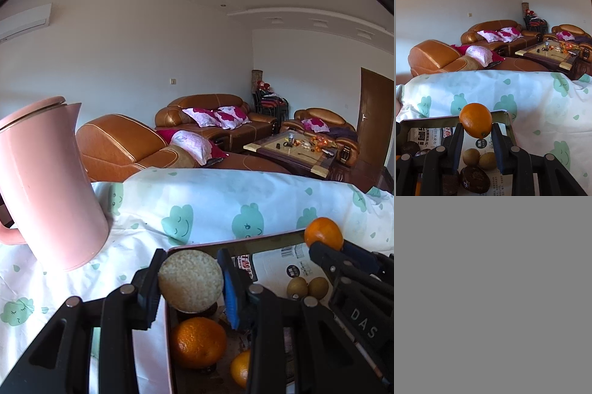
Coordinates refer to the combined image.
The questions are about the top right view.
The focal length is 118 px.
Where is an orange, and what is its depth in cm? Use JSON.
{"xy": [475, 120], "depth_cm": 11.0}
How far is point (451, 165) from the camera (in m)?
0.06
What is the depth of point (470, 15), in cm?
227.9
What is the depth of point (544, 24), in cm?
283.6
